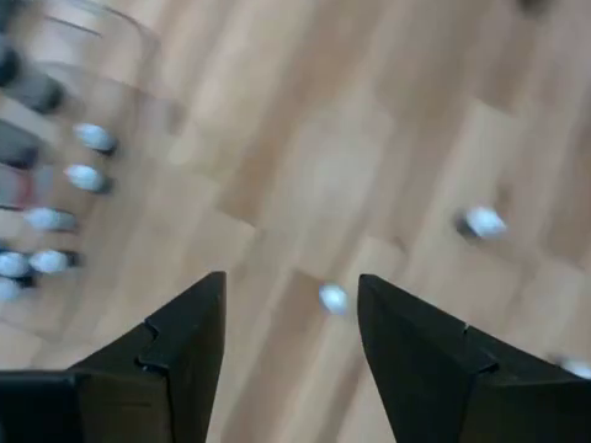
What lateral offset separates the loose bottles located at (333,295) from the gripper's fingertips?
right by 0.041 metres
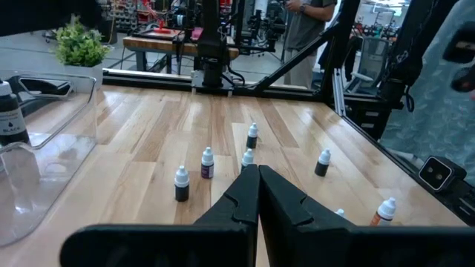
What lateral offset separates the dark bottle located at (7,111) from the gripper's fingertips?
left by 0.350 metres
